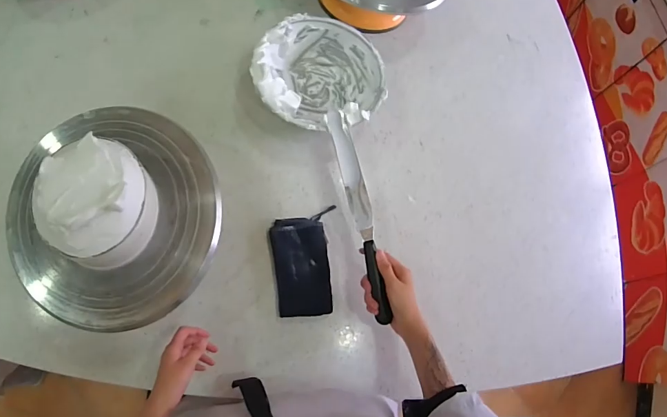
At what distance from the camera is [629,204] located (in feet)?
5.776

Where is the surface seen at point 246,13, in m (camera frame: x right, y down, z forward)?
(-0.163, -0.386, 0.761)

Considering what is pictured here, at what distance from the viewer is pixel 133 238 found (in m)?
0.439

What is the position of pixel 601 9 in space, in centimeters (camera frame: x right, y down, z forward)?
(151.7, -104.2, 179.6)

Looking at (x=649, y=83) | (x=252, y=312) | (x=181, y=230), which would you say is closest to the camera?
(x=181, y=230)

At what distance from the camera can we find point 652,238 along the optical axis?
157.2 cm

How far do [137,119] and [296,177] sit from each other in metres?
0.270

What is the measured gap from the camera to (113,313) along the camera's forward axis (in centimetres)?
45.4

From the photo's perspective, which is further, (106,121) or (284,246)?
(284,246)

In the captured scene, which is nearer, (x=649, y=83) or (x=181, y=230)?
(x=181, y=230)

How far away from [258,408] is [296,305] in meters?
0.187

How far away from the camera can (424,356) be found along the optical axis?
21.11 inches

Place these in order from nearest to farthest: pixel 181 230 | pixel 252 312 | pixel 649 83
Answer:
pixel 181 230 → pixel 252 312 → pixel 649 83

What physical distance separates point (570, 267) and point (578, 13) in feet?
6.743

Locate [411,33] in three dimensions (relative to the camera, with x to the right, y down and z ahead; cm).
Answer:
(17.1, -36.3, 82.6)

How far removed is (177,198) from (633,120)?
81.96 inches

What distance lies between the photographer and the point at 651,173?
1.574 metres

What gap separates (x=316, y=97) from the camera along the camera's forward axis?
736 mm

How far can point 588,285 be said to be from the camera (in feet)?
2.481

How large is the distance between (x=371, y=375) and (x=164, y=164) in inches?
17.24

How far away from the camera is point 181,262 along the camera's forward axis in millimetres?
483

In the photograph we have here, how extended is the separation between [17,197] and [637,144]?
2.265 metres
